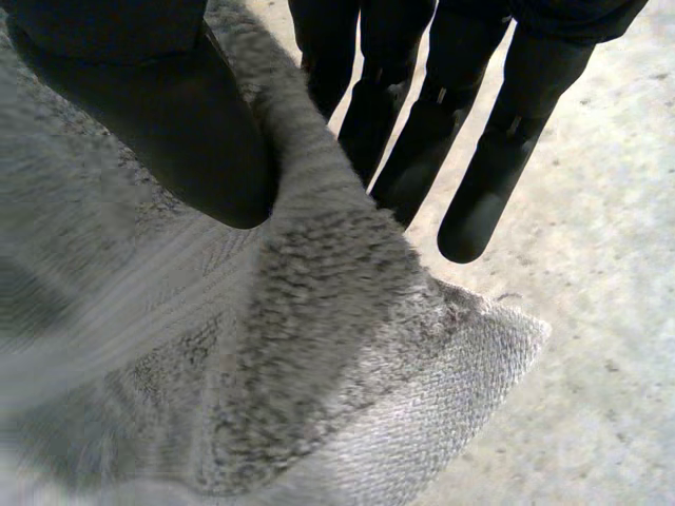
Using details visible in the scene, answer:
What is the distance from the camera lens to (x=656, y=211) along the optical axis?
56.2 cm

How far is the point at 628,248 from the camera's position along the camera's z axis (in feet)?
1.808

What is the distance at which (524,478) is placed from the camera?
18.69 inches

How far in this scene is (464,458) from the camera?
482 millimetres

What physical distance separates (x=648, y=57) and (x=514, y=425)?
0.592 m

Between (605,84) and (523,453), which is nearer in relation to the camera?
(523,453)

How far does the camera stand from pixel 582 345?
51.7 centimetres

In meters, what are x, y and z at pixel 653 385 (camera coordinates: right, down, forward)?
(0.390, 0.166, 0.502)

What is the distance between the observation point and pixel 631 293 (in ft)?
1.753

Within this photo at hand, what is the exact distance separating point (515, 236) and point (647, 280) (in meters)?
0.177

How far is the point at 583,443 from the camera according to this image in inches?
19.07

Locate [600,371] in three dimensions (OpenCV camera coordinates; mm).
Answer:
(329, 150, 507)

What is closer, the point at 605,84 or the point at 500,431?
the point at 500,431

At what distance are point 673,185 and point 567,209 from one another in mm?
154

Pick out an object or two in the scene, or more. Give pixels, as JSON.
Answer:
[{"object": "towel", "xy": [317, 369]}]

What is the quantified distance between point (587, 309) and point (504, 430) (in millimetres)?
190

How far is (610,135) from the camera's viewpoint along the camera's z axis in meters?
0.599

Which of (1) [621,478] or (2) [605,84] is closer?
(1) [621,478]
